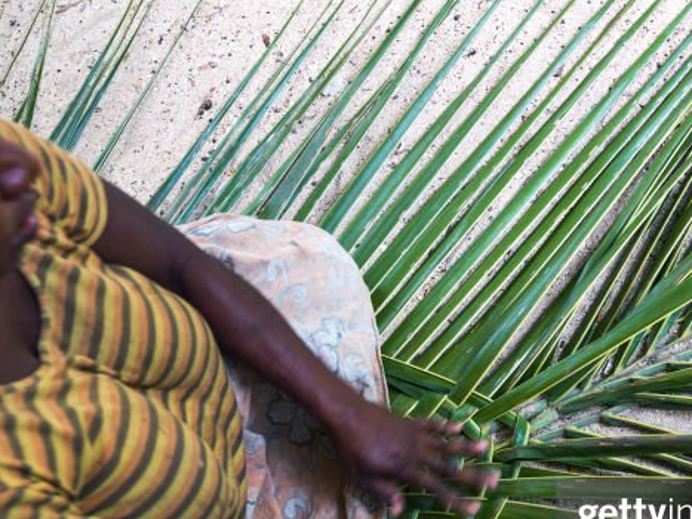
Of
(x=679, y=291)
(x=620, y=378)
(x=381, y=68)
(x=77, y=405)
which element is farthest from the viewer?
(x=381, y=68)

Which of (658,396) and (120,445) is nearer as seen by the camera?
(120,445)

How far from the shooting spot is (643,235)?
118cm

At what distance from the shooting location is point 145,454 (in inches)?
29.4

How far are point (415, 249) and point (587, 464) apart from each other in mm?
320

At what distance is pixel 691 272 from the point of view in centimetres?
105

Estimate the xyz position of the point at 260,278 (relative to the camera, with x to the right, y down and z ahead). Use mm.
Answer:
(-90, 21, 1064)

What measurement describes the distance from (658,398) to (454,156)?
0.66 metres

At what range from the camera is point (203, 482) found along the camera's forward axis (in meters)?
0.79

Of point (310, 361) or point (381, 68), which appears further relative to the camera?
point (381, 68)

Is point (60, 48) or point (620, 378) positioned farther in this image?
point (60, 48)

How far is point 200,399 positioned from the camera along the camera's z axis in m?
0.90

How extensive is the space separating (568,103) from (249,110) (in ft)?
1.49

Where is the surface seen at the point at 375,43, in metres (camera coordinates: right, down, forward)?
(0.05, -0.38, 1.79)

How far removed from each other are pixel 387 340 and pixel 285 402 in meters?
0.15

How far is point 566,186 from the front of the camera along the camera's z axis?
1216 millimetres

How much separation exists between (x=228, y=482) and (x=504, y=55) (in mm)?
1081

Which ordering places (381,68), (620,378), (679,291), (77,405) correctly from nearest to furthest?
(77,405)
(679,291)
(620,378)
(381,68)

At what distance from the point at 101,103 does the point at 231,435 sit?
1.09 metres

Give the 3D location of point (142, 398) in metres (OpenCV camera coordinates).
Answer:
(-0.16, 0.11, 0.79)

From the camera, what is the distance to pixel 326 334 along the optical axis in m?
1.05

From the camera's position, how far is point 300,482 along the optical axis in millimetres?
1014

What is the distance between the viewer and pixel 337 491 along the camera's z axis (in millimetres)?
996
